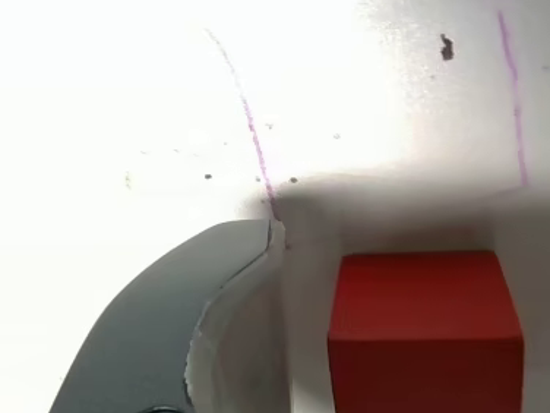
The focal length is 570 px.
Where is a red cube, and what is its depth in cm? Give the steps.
Location: (424, 330)
Edges: (329, 358), (522, 358)
Span in pixels = 522 - 329 = 193 px
Physical span ~ 4.0 cm
Depth = focal length * physical span / span in pixels = 570 * 4.0 / 193 = 11.8 cm
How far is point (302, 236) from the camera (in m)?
0.16
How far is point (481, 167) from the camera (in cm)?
13.9
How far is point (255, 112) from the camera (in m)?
0.14
